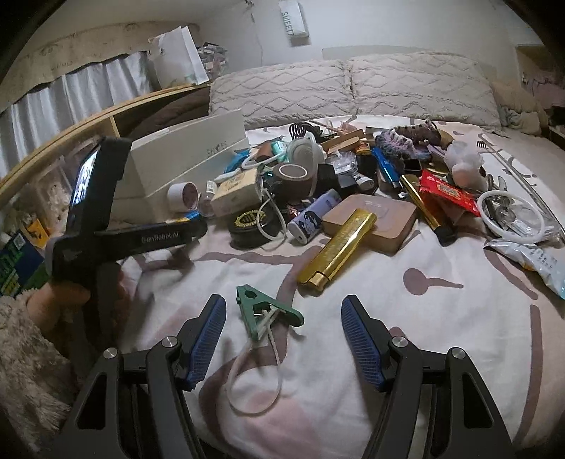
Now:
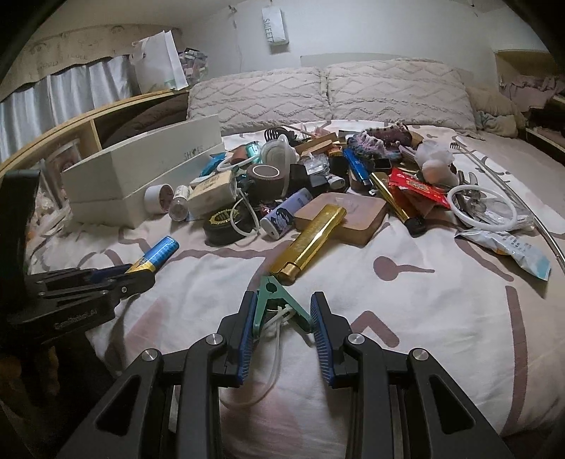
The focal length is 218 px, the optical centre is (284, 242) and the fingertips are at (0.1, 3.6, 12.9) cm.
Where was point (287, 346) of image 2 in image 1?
[313, 359]
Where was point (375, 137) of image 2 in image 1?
[404, 135]
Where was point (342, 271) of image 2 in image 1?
[371, 282]
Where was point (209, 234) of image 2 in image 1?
[234, 236]
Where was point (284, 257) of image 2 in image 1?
[313, 266]
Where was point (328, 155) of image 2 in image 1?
[356, 153]
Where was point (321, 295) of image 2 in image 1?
[355, 298]
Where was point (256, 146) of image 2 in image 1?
[281, 143]
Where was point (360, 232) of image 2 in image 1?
[390, 240]
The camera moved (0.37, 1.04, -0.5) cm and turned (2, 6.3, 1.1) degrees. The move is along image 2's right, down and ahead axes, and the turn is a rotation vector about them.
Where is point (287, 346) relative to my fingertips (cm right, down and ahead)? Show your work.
Same point in image 1: (313, 359)
Lens distortion: too large to triangulate
Estimated depth ≈ 10.5 cm
Right of the camera ≈ 0.2 cm
Down from the camera ≈ 5.4 cm
From the fingertips = (right, down, depth) - fingertips = (0.2, 5.4, 10.5) - (0.1, 3.6, 12.9) = (0.1, 1.8, -2.4) cm
Is that point where the fingertips would close? maybe
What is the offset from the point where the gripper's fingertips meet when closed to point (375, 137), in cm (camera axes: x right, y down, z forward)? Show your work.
Same point in image 1: (404, 135)
Lens distortion: too large to triangulate
Estimated depth ≈ 26.6 cm
Right of the camera ≈ 13.0 cm
Down from the camera ≈ -15.1 cm
From the fingertips = (right, down, depth) - fingertips = (13.0, -15.1, 26.6) - (0.1, 3.6, 12.9) = (12.9, -18.7, 13.7) cm
Is that point where the fingertips would close? no
